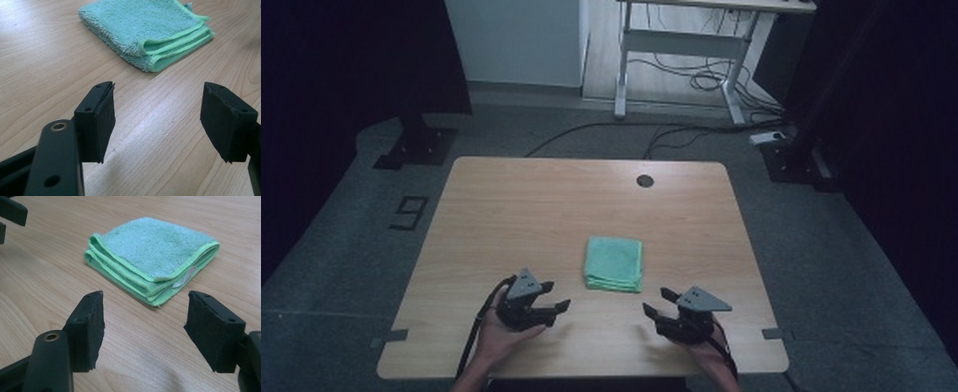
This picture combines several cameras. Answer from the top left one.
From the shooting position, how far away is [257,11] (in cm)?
29.0

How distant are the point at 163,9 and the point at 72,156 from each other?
0.240 metres

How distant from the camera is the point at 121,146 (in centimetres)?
14.2

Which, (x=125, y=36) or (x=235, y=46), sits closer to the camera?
(x=125, y=36)

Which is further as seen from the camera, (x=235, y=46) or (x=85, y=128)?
(x=235, y=46)

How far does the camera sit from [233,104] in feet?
0.224

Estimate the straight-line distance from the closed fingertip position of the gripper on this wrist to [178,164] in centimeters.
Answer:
6.7

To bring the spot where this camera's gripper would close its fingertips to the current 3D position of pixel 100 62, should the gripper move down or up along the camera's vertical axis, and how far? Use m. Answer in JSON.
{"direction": "up", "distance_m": 0.034}

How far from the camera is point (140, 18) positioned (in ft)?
0.738

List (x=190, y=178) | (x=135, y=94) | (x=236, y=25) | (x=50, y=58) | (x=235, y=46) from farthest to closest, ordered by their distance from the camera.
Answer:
1. (x=236, y=25)
2. (x=235, y=46)
3. (x=50, y=58)
4. (x=135, y=94)
5. (x=190, y=178)

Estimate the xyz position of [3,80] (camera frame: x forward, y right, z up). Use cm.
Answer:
(17.6, -11.8, 1.6)

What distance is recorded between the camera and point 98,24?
20.9 cm

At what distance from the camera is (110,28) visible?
20.5cm

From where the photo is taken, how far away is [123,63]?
0.197 m

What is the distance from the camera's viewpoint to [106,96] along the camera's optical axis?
0.082m

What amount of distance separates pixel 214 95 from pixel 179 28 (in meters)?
0.159

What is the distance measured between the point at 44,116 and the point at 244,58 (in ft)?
0.768

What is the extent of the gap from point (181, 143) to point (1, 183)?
0.120 m

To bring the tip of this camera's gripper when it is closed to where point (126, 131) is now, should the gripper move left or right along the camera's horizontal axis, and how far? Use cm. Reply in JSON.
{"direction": "left", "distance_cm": 1.8}

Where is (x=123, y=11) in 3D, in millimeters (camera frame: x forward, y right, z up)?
(232, -9, 113)

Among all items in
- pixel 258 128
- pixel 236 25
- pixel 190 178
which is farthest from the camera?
pixel 236 25

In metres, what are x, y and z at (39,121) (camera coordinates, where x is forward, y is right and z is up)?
(0.153, -0.074, -0.019)

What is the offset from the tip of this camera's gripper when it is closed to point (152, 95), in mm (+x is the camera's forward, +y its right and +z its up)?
(66, 7, -2)

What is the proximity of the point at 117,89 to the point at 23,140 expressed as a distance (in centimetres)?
8.7

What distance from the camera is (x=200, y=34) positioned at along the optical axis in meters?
0.212

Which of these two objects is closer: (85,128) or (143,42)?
(85,128)

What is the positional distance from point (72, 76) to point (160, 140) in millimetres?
107
